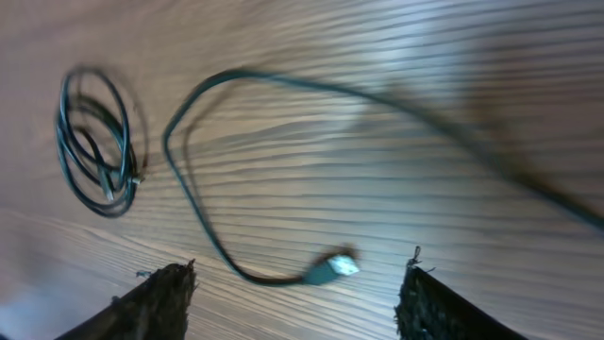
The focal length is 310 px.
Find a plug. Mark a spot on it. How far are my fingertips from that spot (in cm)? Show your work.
Where the fingertips would meet: pixel (298, 281), depth ≈ 9.5 cm
Plug: pixel (338, 265), depth ≈ 21.0 cm
Ahead = object depth - fingertip depth = 21.0 - 9.5 = 11.5 cm
Right of the fingertips ≈ 2.7 cm
Down from the fingertips ≈ 3.2 cm
Straight-line distance = √(ahead² + right² + down²) = √(11.5² + 2.7² + 3.2²) = 12.2 cm
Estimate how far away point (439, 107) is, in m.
0.148
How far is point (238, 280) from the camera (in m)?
0.269
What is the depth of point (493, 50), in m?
0.130
